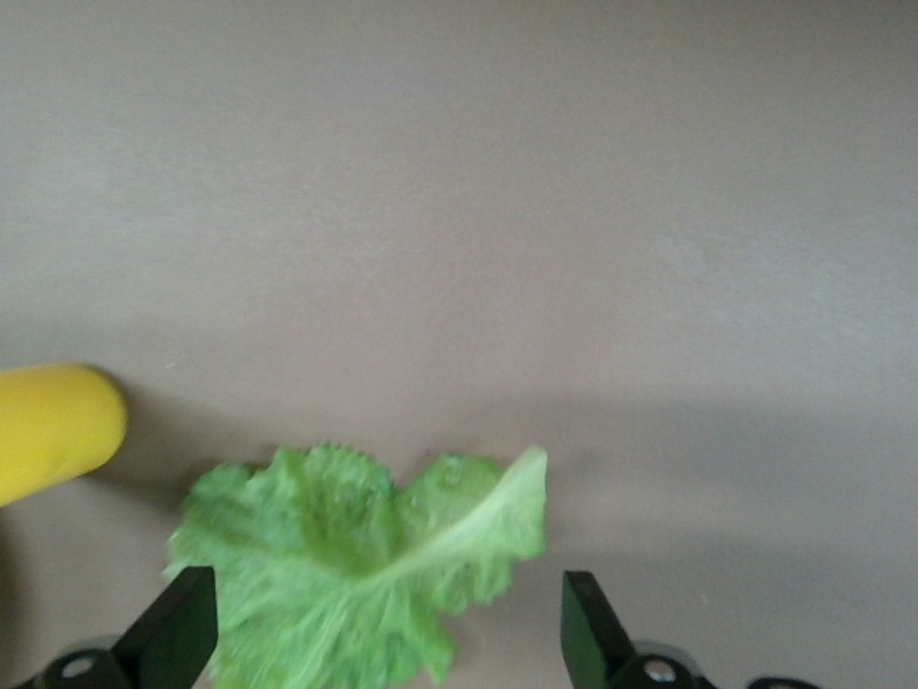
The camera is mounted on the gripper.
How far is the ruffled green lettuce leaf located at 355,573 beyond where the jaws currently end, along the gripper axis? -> 0.066m
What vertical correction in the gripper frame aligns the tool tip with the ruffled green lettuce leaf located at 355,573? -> Down: 0.028m
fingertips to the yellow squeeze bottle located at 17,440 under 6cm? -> No
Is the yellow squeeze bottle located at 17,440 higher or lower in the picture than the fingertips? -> Higher
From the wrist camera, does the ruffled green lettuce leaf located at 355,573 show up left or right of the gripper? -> Left
